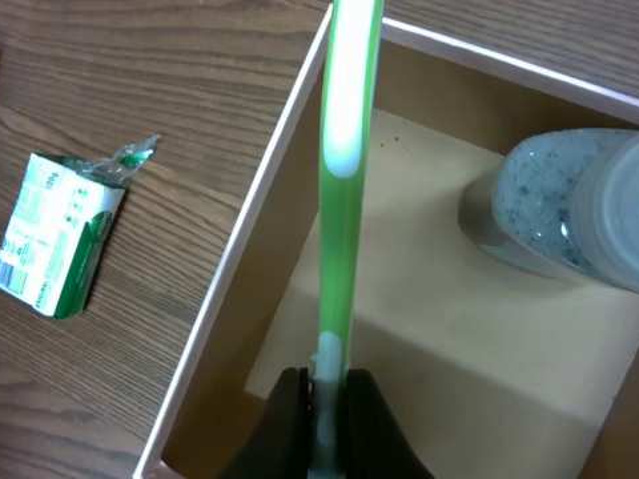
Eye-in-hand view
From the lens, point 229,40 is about 265 mm away.
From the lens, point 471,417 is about 232 mm away.
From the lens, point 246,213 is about 153 mm away.
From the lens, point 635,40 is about 219 mm away.
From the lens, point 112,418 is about 275 mm away.
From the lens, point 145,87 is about 275 mm away.
